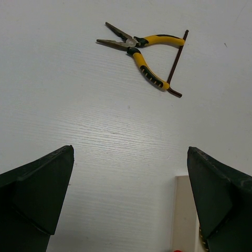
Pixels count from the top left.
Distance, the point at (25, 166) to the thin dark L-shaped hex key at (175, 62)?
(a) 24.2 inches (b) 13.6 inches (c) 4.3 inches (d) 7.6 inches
b
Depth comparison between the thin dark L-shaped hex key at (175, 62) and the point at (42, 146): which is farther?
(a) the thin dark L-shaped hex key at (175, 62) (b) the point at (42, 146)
a
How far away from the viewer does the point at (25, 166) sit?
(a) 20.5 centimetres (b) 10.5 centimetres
b
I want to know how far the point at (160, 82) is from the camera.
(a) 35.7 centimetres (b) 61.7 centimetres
a
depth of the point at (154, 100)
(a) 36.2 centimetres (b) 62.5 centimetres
a
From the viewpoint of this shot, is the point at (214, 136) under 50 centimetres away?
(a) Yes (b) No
a
